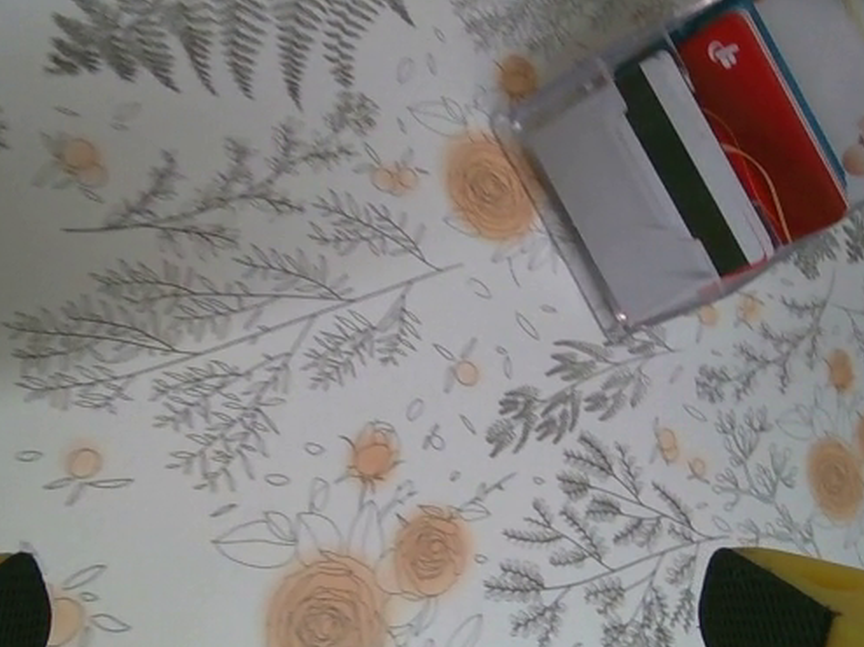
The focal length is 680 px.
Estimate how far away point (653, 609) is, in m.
0.263
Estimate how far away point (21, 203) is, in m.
0.201
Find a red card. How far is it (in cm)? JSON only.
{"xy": [765, 132], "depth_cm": 25.2}
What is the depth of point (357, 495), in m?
0.224
